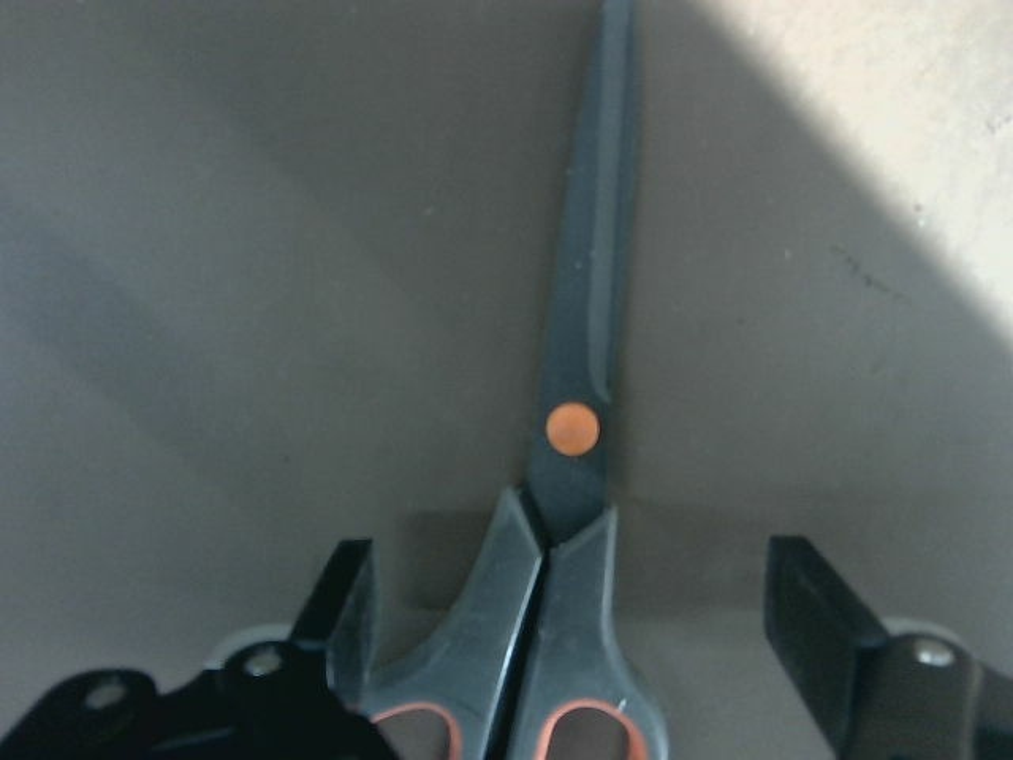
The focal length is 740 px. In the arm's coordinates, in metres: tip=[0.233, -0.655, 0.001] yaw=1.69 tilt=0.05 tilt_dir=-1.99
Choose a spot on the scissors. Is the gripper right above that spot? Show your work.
Scissors: at (567, 459)
Going straight down, the gripper lands at: (572, 557)
Gap right in the image ≈ -0.001 m
Gap up in the image ≈ 0.024 m
Image right, in the arm's axes = (cos(yaw), sin(yaw)) = (cos(1.69), sin(1.69)) = (-0.119, 0.993)
Image up, in the arm's axes = (-sin(yaw), cos(yaw)) = (-0.993, -0.119)
Move = gap right · image right + gap up · image up = -0.001 · (-0.119, 0.993) + 0.024 · (-0.993, -0.119) = (-0.024, -0.004) m
New position = tip + move = (0.233, -0.655) + (-0.024, -0.004) = (0.209, -0.659) m
Distance to move = √((-0.024)² + (-0.004)²) = 0.024 m
Lined up (within 0.02 m)? 0.024 ≥ 0.02, so no
